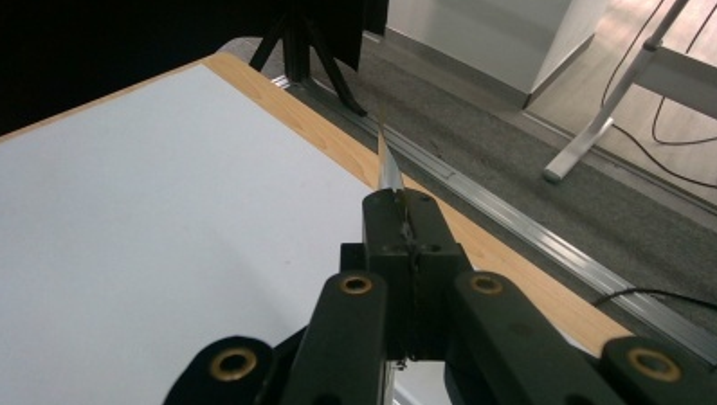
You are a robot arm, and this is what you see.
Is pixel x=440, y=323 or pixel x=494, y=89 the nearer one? Pixel x=440, y=323 is closer to the camera.
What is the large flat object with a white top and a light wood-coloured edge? It is a table or desk.
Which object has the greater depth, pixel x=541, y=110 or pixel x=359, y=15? I'd go with pixel x=541, y=110.
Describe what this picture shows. A black gripper holds a thin, pointed object over a white-topped table with wood-coloured edging, with grey carpet, a metal floor strip, stand legs and cables beyond it.
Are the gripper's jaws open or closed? Closed, or very nearly so
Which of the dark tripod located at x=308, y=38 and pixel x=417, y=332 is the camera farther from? The dark tripod located at x=308, y=38 sits farther back.
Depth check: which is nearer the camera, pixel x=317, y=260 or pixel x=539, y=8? Pixel x=317, y=260 is the nearer one.
